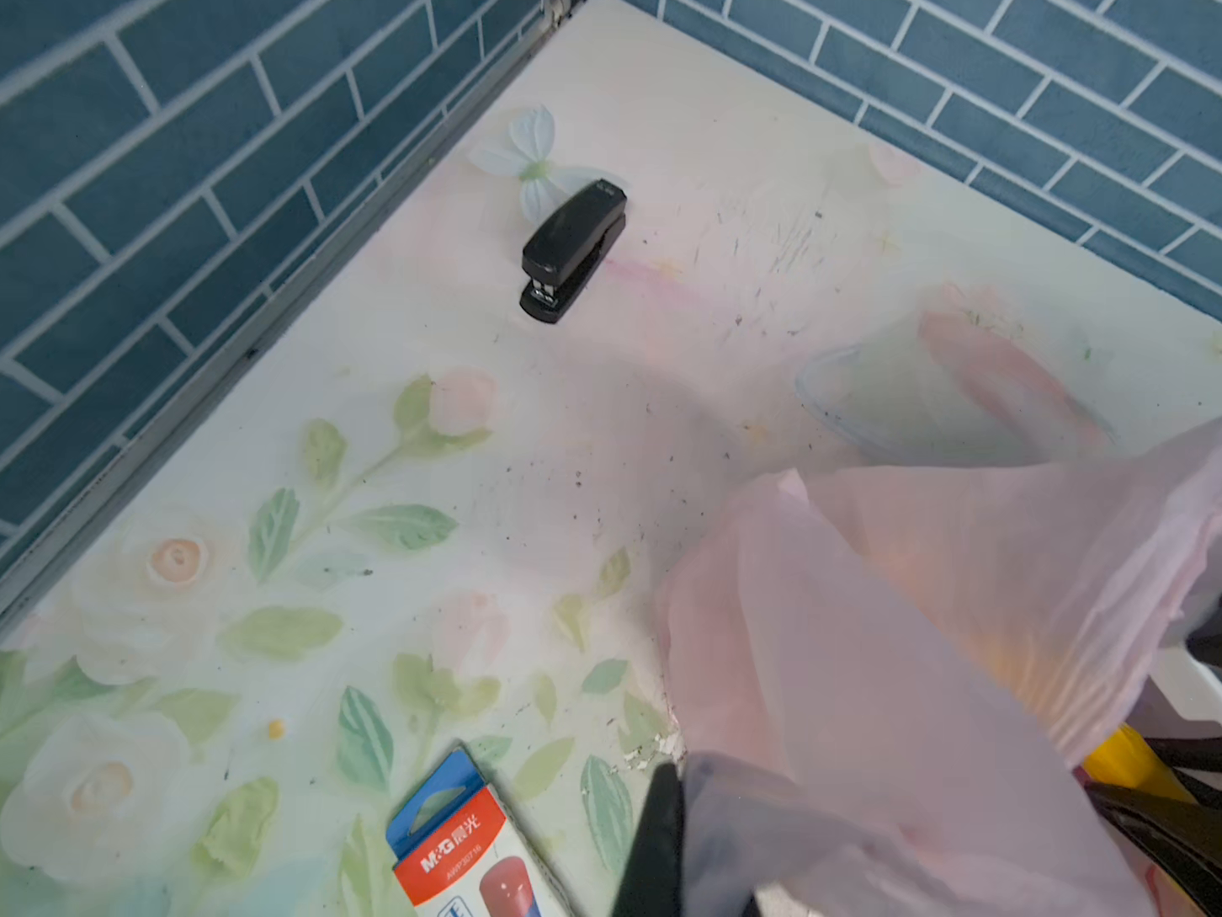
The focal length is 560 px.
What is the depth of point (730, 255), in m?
0.448
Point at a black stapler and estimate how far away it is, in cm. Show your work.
Position in the image: (575, 253)
Edge pixels: (524, 311), (612, 182)
Size in pixels = √((612 - 524)² + (311 - 182)²) = 156 px
Real size ≈ 10.7 cm
Depth = focal length × real size / size in pixels = 560 × 10.7 / 156 = 38.4 cm
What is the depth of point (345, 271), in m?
0.377
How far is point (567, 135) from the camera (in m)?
0.462
